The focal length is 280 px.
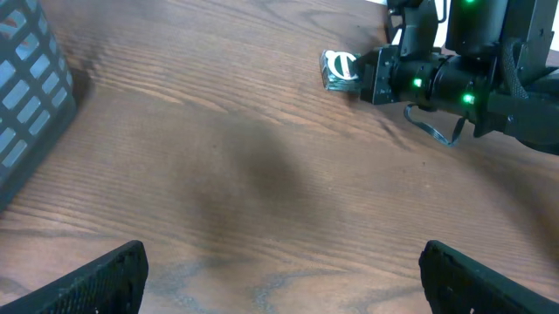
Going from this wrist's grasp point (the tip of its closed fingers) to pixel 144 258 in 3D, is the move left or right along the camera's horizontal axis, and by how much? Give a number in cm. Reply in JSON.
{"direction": "left", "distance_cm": 4.7}

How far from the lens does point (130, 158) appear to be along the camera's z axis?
331 millimetres

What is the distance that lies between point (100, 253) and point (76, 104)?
190 mm

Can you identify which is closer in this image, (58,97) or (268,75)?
(58,97)

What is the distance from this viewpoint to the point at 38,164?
1.013 ft

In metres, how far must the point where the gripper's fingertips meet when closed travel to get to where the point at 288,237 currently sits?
0.238

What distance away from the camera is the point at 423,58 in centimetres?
31.7

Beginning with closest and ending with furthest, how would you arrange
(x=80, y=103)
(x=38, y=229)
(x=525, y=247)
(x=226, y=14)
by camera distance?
1. (x=38, y=229)
2. (x=80, y=103)
3. (x=525, y=247)
4. (x=226, y=14)

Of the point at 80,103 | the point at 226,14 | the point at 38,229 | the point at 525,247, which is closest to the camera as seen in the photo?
the point at 38,229

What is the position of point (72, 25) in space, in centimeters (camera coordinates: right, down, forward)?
(-30.2, -18.9, 40.3)

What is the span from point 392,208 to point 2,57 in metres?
0.416

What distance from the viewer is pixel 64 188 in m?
0.302

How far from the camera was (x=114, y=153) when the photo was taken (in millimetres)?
330

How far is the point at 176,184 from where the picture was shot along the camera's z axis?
328 mm

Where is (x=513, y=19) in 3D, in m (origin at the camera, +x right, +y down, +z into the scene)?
(0.184, -0.110, 0.224)

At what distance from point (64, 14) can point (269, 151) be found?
0.365m

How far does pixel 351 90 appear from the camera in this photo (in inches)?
17.30

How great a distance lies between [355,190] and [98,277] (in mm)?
328

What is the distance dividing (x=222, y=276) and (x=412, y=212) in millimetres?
252

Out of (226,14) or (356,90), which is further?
(226,14)

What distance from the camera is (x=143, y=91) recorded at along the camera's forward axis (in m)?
0.376

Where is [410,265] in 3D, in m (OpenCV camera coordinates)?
(0.154, 0.130, 0.338)

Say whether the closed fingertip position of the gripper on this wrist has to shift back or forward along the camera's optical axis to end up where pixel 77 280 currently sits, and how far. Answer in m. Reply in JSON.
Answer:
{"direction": "back", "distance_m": 0.026}

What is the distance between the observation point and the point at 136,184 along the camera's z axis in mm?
319

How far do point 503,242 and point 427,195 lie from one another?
11.6cm

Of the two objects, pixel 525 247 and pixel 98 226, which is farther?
pixel 525 247

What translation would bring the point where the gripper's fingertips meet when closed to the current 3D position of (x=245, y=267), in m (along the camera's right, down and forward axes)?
(-0.038, 0.084, 0.207)
